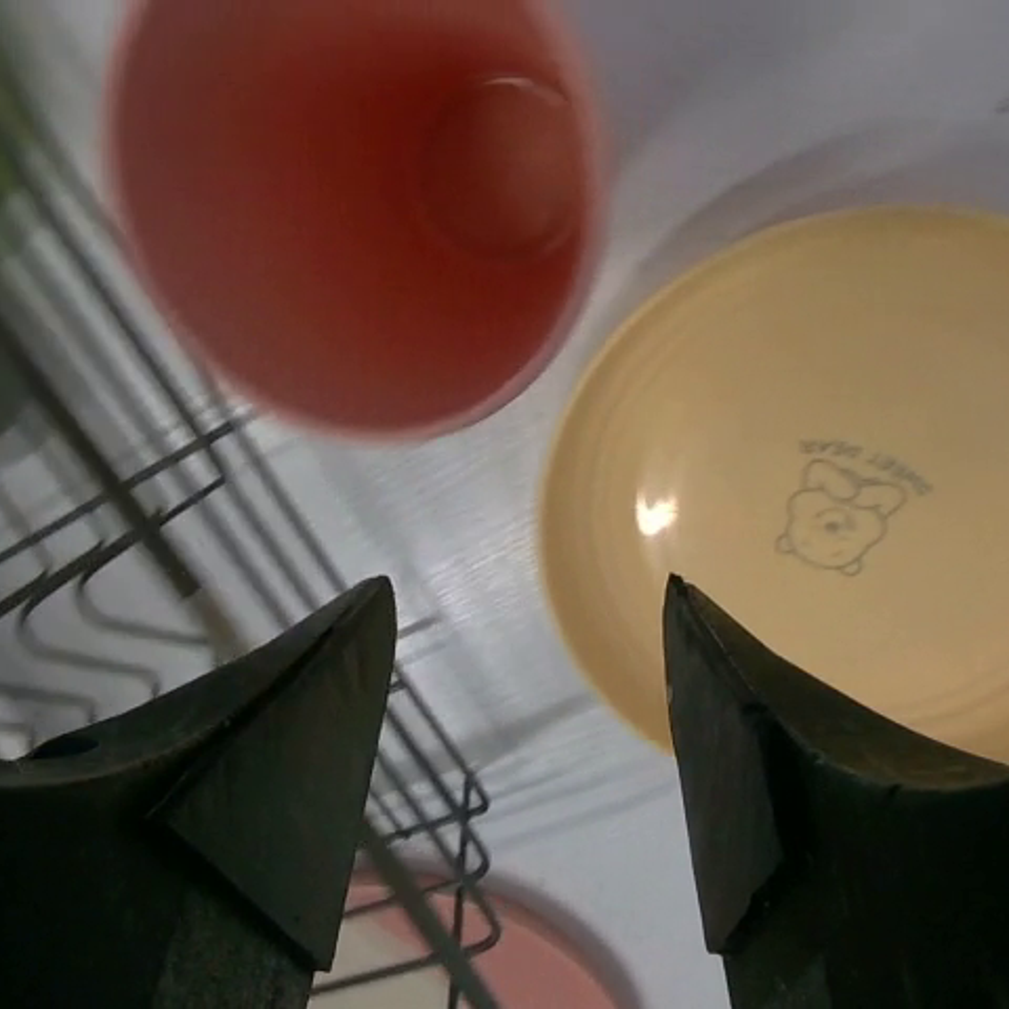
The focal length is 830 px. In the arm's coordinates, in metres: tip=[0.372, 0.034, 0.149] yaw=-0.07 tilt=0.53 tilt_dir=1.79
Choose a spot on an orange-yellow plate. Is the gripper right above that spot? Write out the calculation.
Orange-yellow plate: at (909, 431)
Going straight down, the gripper lands at: (604, 422)
Offset right in the image ~ 0.094 m
Offset up in the image ~ -0.002 m
Image right, in the arm's axes = (cos(yaw), sin(yaw)) = (cos(-0.07), sin(-0.07)) = (0.998, -0.070)
Image up, in the arm's axes = (-sin(yaw), cos(yaw)) = (0.070, 0.998)
Move = offset right * image right + offset up * image up = 0.094 * (0.998, -0.070) + (-0.002) * (0.070, 0.998) = (0.094, -0.009) m
New position = tip + move = (0.372, 0.034) + (0.094, -0.009) = (0.466, 0.025) m
Distance to move = sqrt(0.094**2 + (-0.009)**2) = 0.094 m
Lined up (within 0.02 m)? 0.094 >= 0.02, so no
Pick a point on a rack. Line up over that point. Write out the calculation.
Rack: at (125, 541)
Going straight down, the gripper lands at: (604, 422)
Offset right in the image ~ -0.183 m
Offset up in the image ~ -0.057 m
Image right, in the arm's axes = (cos(yaw), sin(yaw)) = (cos(-0.07), sin(-0.07)) = (0.998, -0.070)
Image up, in the arm's axes = (-sin(yaw), cos(yaw)) = (0.070, 0.998)
Move = offset right * image right + offset up * image up = -0.183 * (0.998, -0.070) + (-0.057) * (0.070, 0.998) = (-0.187, -0.044) m
New position = tip + move = (0.372, 0.034) + (-0.187, -0.044) = (0.185, -0.010) m
Distance to move = sqrt((-0.187)**2 + (-0.044)**2) = 0.192 m
Lined up before moving (within 0.02 m)? 0.192 >= 0.02, so no
